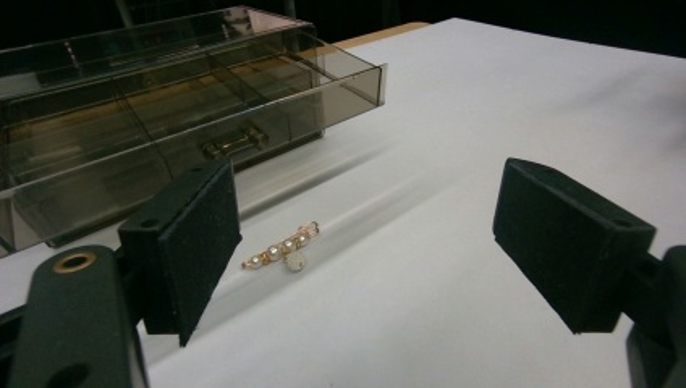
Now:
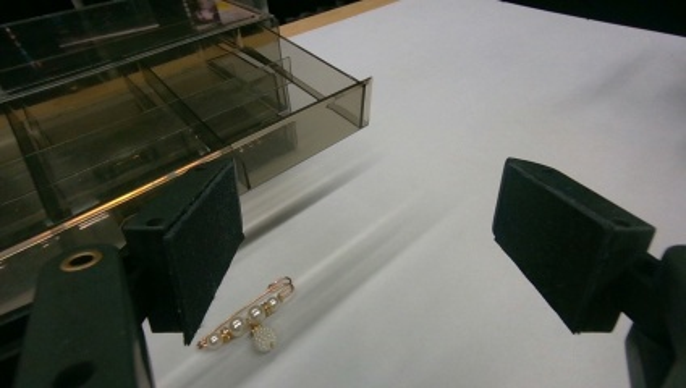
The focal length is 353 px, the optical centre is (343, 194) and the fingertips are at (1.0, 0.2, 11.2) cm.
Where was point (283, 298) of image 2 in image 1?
[310, 237]
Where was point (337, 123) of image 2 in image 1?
[357, 102]
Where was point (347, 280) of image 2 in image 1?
[363, 227]
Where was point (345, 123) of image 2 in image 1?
[364, 102]
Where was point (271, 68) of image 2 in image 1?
[307, 66]
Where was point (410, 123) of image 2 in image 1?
[422, 121]
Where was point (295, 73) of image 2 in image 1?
[327, 68]
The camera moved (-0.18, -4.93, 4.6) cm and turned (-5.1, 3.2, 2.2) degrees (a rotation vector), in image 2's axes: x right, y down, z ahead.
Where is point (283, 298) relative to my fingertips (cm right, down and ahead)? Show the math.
Match in image 1: (310, 237)
Lens distortion: small
Without the rotation = (310, 237) rotated by (5.1, -3.2, -2.2) degrees = (291, 207)
Shift in y = 207 − 298 = -91 px
Pixels from centre = 207 − 194 = 13 px
Depth = (focal length × move down − pixels from centre × move ahead) / shift = (353 × (-4.93) − 13 × 4.6) / (-91) = (-1740.29 − 59.8) / (-91) = -1800.09 / (-91) = 19.8 cm
Right of the camera = (x − centre x) × depth / focal length = (283 − 343) × 19.8 / 353 = -3.4 cm
Down from the camera = (y − centre y) × depth / focal length = (298 − 194) × 19.8 / 353 = 5.8 cm
From the fingertips = (right, down, depth) − fingertips = (-3.4, 5.8, 19.8) − (1.0, 0.2, 11.2) = (-4.4, 5.6, 8.6) cm
Would closing now pinch that exact spot? no
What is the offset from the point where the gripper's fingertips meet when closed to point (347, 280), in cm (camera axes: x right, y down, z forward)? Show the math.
Match in image 1: (363, 227)
Lens distortion: small
Without the rotation = (363, 227) rotated by (5.1, -3.2, -2.2) degrees = (344, 195)
Shift in y = 195 − 280 = -85 px
Pixels from centre = 195 − 194 = 1 px
Depth = (focal length × move down − pixels from centre × move ahead) / shift = (353 × (-4.93) − 1 × 4.6) / (-85) = (-1740.29 − 4.6) / (-85) = -1744.89 / (-85) = 20.5 cm
Right of the camera = (x − centre x) × depth / focal length = (347 − 343) × 20.5 / 353 = 0.2 cm
Down from the camera = (y − centre y) × depth / focal length = (280 − 194) × 20.5 / 353 = 5.0 cm
From the fingertips = (right, down, depth) − fingertips = (0.2, 5.0, 20.5) − (1.0, 0.2, 11.2) = (-0.8, 4.8, 9.3) cm
Would closing now pinch that exact spot? no
